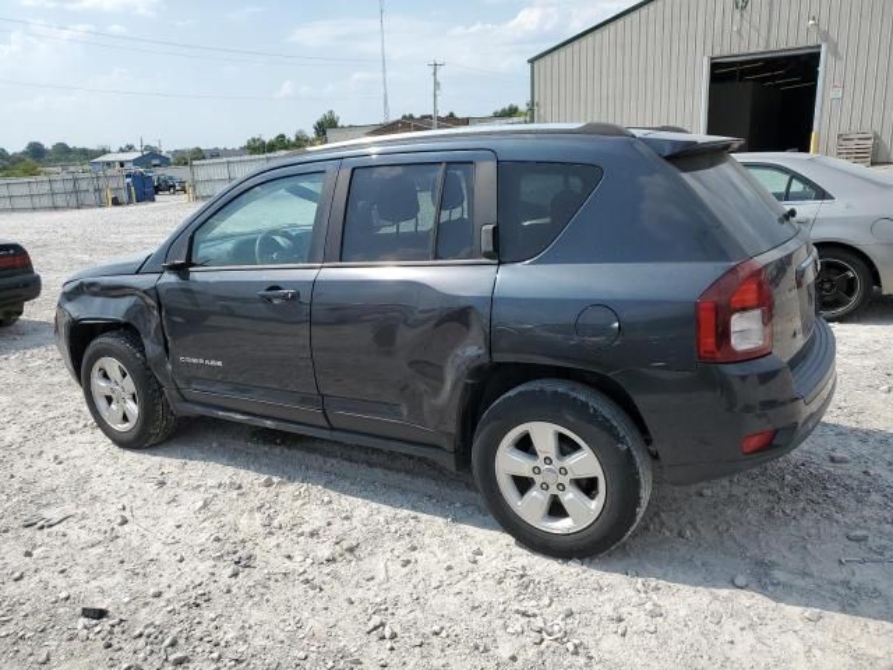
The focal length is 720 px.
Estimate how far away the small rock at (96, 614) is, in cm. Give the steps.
Opposite edges: (80, 613), (108, 615)
Actual span ≈ 11.7 cm
Span in pixels = √((108 − 80)² + (615 − 613)²) = 28 px
Depth = focal length × actual span / span in pixels = 720 × 11.7 / 28 = 300.9 cm
